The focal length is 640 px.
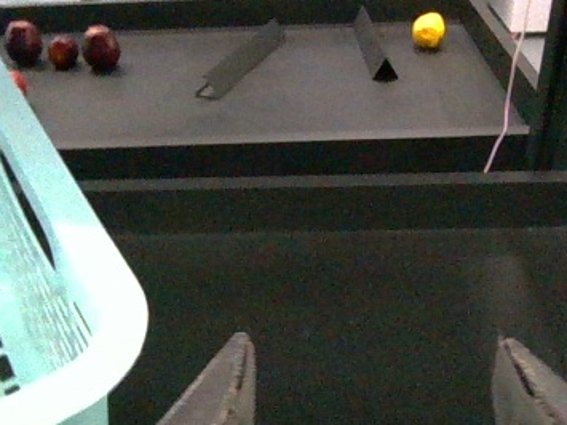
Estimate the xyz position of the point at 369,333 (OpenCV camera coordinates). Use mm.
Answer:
(91, 127, 664)

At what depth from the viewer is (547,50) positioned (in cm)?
77.2

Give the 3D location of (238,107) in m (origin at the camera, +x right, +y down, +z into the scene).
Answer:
(-0.078, -0.184, 1.130)

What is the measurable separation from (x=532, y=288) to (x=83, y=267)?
601mm

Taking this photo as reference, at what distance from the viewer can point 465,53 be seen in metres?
1.305

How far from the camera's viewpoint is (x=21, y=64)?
4.457 ft

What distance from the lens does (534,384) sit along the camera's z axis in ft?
0.270

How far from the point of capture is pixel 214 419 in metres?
0.078

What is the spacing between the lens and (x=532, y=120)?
2.725 feet

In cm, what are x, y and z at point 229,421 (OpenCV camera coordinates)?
(-0.7, 2.6, 8.0)

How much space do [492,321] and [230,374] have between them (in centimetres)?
63.4

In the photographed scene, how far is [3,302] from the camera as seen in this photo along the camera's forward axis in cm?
44.8

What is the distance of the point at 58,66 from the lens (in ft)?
4.340

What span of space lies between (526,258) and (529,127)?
214 mm

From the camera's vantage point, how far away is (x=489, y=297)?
69.9 cm
